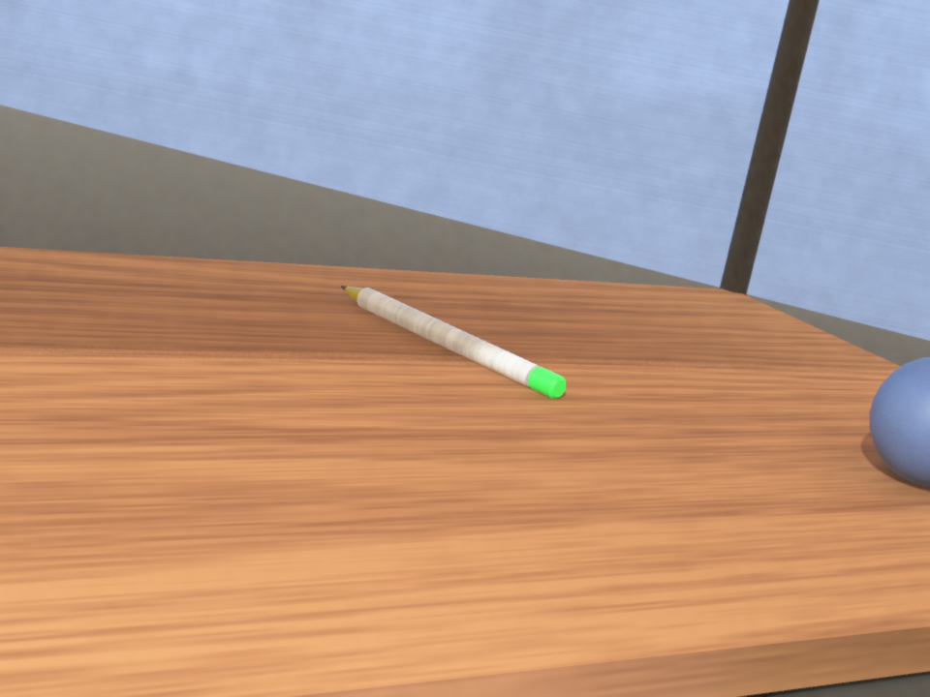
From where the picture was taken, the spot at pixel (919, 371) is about 42.0 centimetres away.
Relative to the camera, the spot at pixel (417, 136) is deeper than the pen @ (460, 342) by 226.5 centimetres.
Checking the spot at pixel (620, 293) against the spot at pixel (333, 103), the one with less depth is the spot at pixel (620, 293).
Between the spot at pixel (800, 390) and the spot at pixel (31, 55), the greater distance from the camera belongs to the spot at pixel (31, 55).
